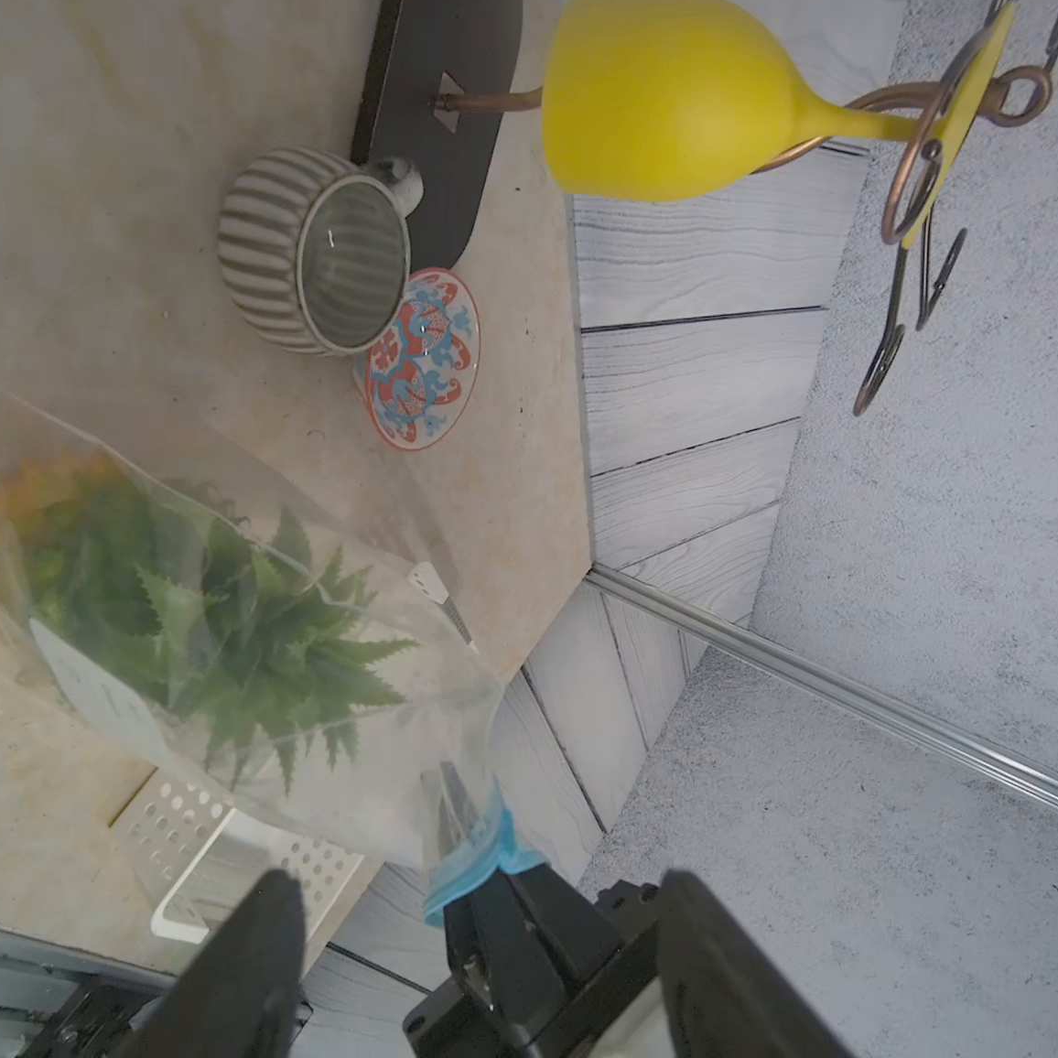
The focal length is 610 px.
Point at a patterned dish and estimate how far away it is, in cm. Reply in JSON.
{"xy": [418, 359], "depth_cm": 45.9}
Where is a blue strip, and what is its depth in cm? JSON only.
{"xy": [478, 857], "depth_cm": 20.7}
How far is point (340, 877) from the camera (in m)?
0.56
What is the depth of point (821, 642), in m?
0.85
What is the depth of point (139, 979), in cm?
51.2
